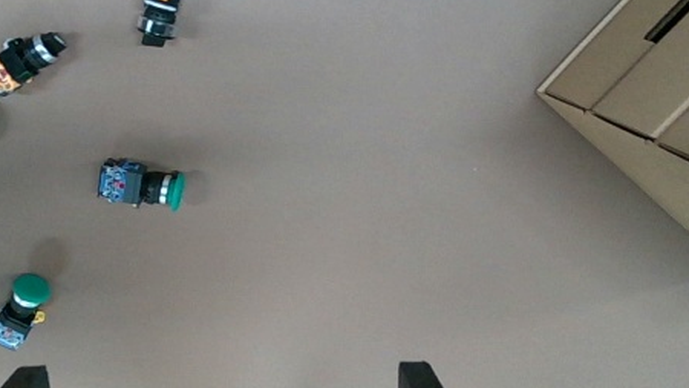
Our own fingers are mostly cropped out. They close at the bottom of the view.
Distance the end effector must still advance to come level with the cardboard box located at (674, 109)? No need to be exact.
approximately 24 cm
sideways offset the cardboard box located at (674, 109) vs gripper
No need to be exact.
right: 29 cm
